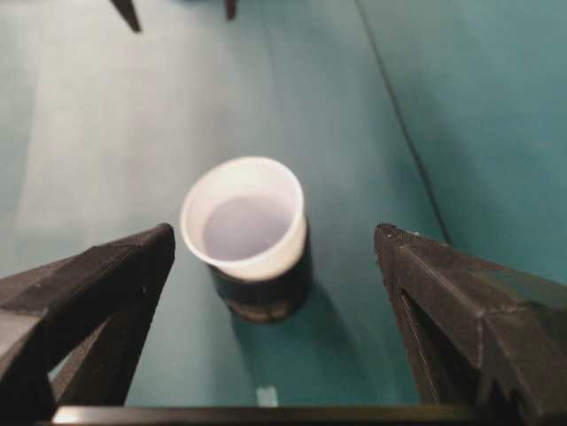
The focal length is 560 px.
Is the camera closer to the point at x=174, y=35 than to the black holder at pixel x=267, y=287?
no
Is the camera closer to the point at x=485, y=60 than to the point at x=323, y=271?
no
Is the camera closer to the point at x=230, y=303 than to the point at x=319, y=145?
yes
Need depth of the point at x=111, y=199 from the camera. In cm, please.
About 46.5 cm from the camera.
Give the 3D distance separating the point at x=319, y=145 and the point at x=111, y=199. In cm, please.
It's about 18.2 cm.
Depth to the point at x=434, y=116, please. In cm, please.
Its depth is about 49.0 cm.
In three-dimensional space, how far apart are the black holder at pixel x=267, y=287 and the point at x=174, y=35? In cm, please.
Close to 35.9 cm.
